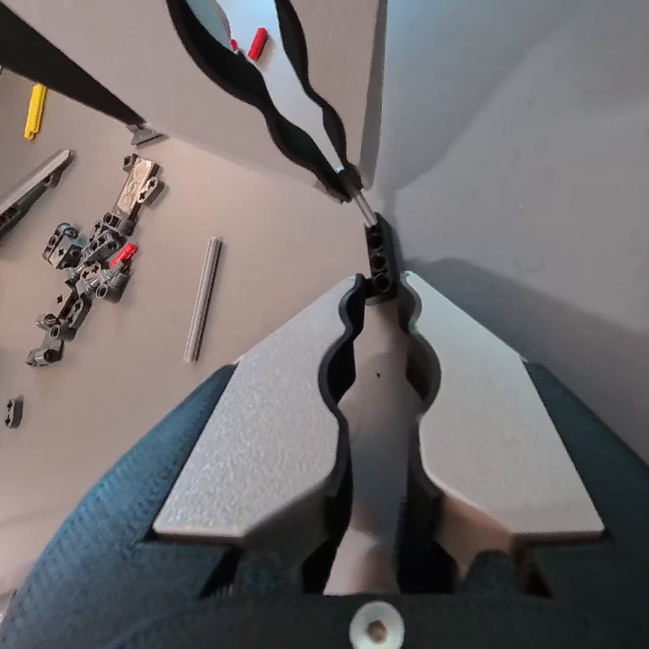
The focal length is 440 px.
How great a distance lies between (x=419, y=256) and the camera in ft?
0.502

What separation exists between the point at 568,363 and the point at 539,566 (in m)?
0.081

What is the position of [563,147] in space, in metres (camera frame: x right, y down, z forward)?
(0.079, -0.058, 0.134)

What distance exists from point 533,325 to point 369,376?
57 millimetres

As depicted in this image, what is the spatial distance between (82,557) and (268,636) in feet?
0.099

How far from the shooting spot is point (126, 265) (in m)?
0.236

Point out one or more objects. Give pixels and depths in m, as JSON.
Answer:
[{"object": "black beam", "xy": [378, 252], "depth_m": 0.152}, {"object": "loose long grey axle", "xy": [202, 298], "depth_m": 0.198}, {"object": "grey counter", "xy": [567, 138], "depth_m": 0.134}]

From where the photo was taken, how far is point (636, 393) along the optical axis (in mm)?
110

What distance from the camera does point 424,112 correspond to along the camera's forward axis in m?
0.165

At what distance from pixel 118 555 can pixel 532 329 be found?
11.5 cm

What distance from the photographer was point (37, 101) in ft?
1.040

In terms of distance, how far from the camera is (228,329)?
192mm

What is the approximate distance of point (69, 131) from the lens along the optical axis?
29.6 centimetres

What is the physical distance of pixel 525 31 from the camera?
0.150 metres

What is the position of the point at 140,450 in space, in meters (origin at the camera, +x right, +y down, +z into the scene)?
(-0.030, 0.021, 0.080)
